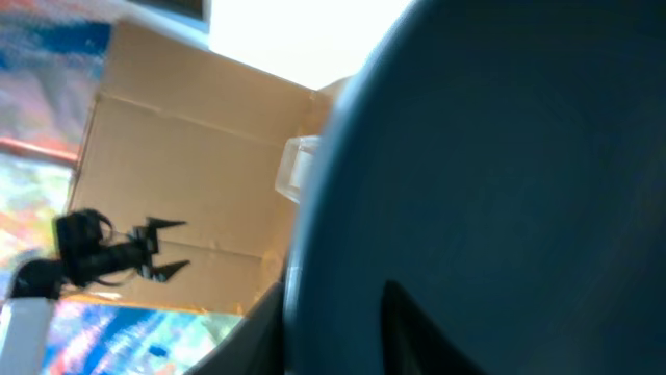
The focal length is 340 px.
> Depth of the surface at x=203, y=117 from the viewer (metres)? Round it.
about 1.03 metres
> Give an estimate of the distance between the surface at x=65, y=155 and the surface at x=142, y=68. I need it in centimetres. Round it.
about 31 centimetres
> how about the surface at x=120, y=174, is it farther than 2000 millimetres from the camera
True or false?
false
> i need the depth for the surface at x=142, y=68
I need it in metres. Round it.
about 0.95 metres
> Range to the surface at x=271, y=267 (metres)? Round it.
about 1.09 metres
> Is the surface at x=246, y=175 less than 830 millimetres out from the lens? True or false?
false
